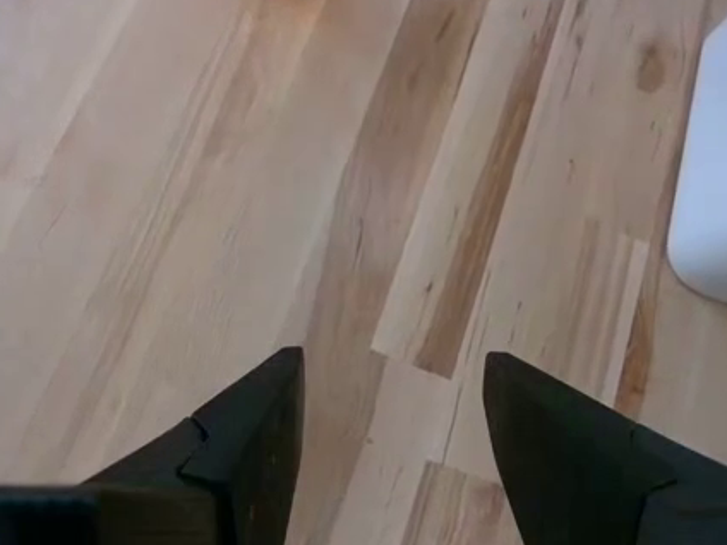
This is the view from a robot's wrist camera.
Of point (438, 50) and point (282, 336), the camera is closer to point (282, 336).
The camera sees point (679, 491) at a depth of 5.7 cm.
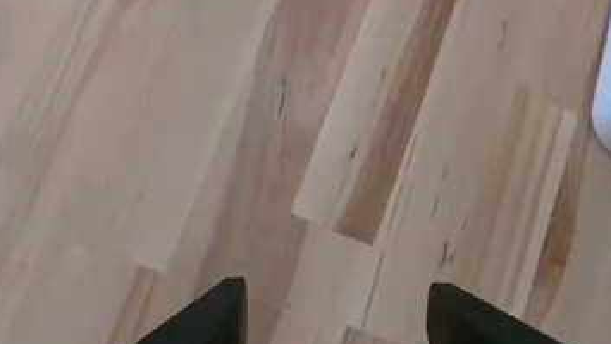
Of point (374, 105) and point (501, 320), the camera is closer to point (501, 320).
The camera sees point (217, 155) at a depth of 26.6 cm.
